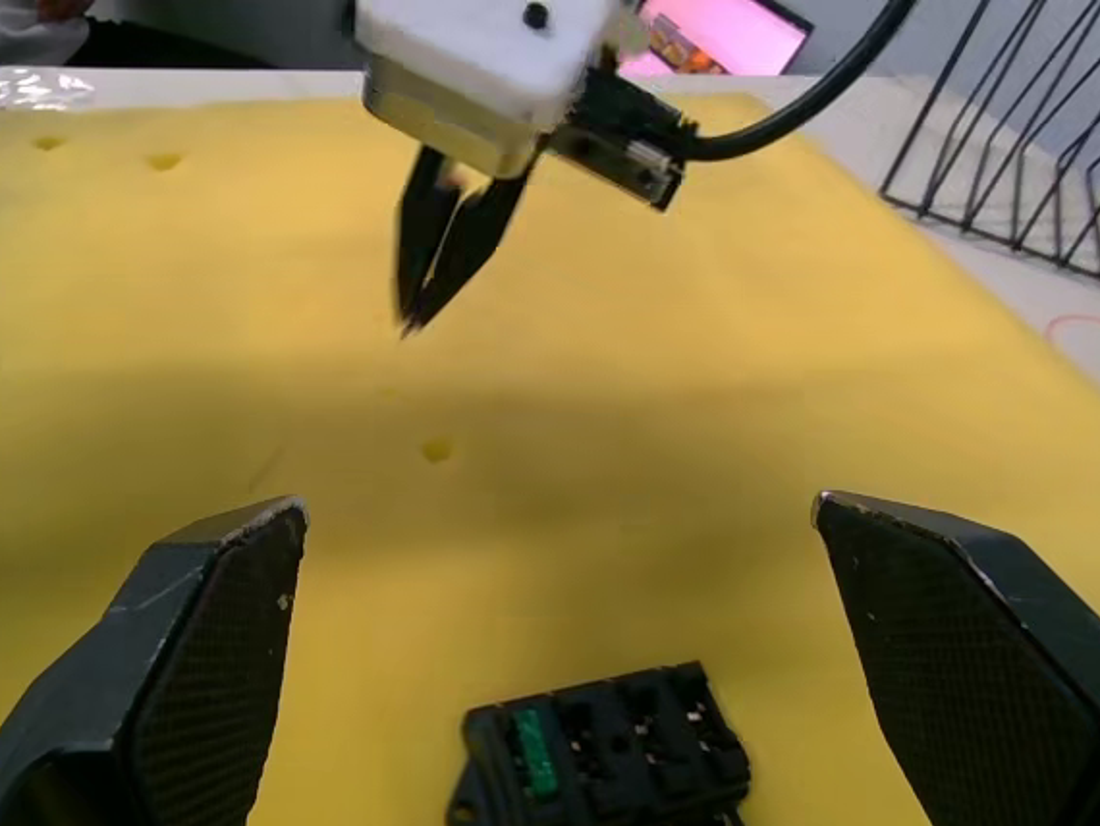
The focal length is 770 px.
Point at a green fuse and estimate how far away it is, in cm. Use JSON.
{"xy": [545, 786], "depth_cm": 17.2}
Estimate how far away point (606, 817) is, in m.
0.174
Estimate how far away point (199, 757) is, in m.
0.067
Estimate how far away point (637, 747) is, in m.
0.187
